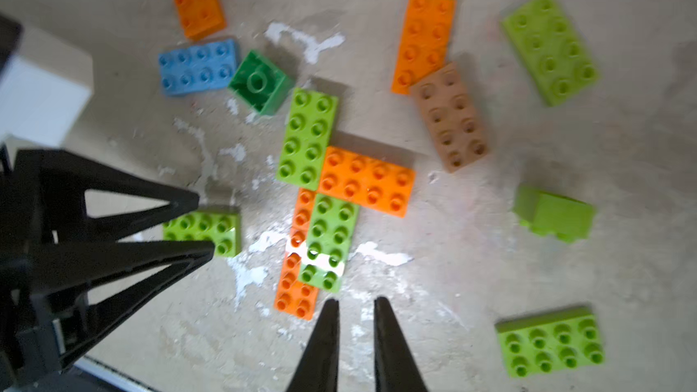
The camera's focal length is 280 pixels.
Suppose this photo were printed on window glass so it reads correctly from indoors. Seen from indoors, is the blue brick located at (197, 68) to the right or left of the green square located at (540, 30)? Format: JSON
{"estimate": "left"}
Suppose the green square gets bumped leftward in the photo. Does that move it toward the centre? Format: JSON
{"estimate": "yes"}
If fog creeps into the image from the top edge, which of the green square or the lime green brick located at (200, 226) is swallowed first? Format: JSON
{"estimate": "the green square"}
